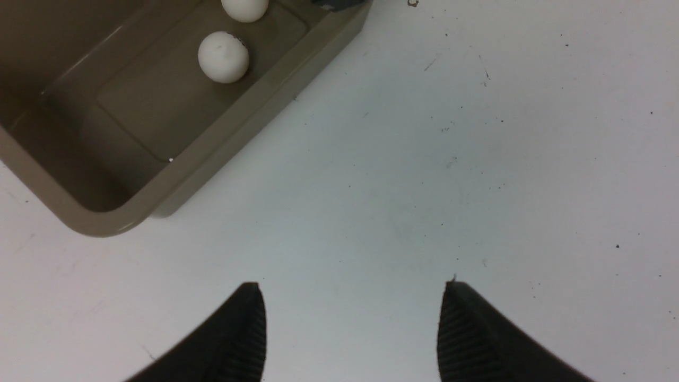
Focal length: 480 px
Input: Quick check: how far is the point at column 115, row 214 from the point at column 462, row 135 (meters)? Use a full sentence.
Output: Between the point at column 115, row 214 and the point at column 462, row 135, the distance is 0.267 meters.
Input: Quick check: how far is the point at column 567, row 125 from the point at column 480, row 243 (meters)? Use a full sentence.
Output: Between the point at column 567, row 125 and the point at column 480, row 243, the distance is 0.129 meters.
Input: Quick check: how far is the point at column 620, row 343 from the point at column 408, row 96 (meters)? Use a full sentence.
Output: Between the point at column 620, row 343 and the point at column 408, row 96, the distance is 0.246 meters.
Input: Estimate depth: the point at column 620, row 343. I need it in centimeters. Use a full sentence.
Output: The point at column 620, row 343 lies at roughly 33.9 centimeters from the camera.
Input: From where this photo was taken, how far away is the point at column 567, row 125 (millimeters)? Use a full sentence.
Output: The point at column 567, row 125 appears at a camera distance of 397 millimeters.
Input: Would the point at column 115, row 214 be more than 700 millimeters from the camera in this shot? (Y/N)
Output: N.
